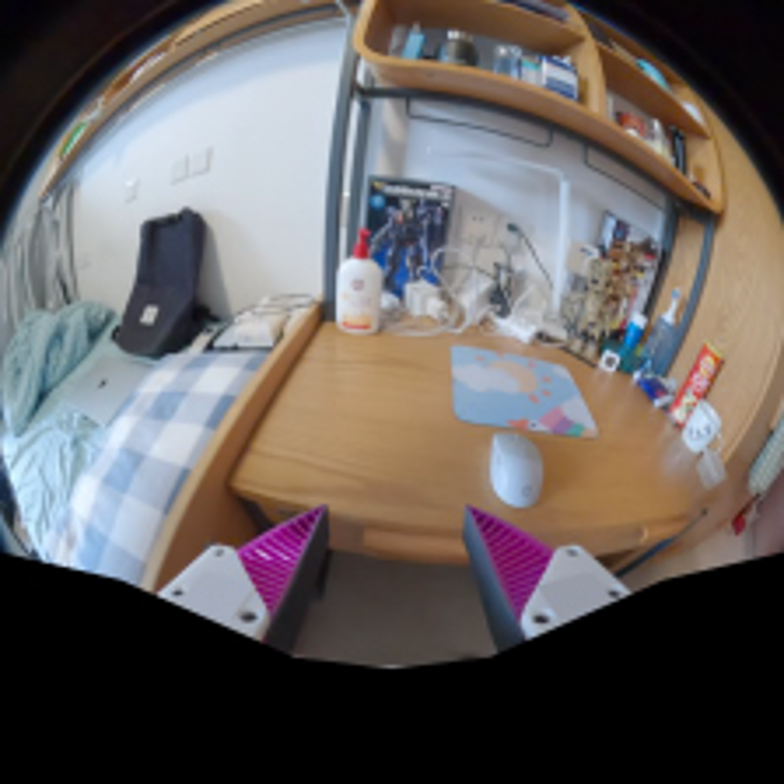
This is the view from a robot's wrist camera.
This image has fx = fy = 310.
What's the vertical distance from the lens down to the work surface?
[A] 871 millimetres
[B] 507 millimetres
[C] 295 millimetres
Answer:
[C]
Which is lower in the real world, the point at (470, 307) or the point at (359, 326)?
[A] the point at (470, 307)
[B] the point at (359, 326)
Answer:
[B]
